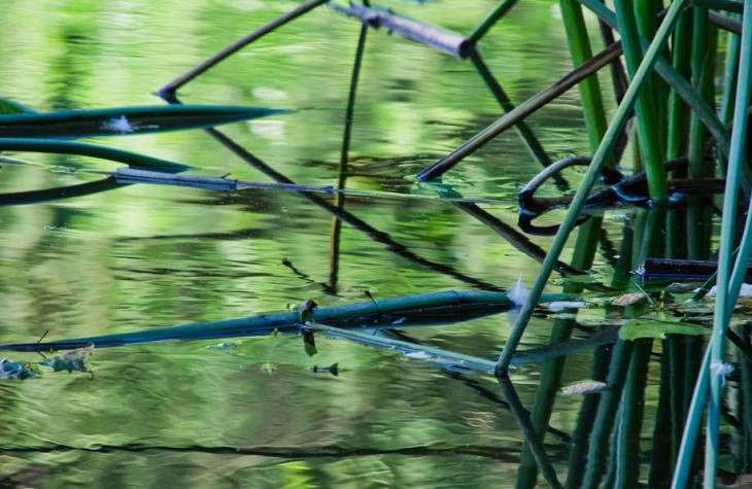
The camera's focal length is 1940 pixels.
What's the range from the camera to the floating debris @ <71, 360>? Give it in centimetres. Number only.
122.7
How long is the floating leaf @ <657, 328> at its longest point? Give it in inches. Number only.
2.4
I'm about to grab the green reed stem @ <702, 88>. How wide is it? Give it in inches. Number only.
0.5
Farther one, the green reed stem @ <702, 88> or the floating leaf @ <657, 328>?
green reed stem
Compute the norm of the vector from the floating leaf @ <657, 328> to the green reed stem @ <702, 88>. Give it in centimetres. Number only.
42.9
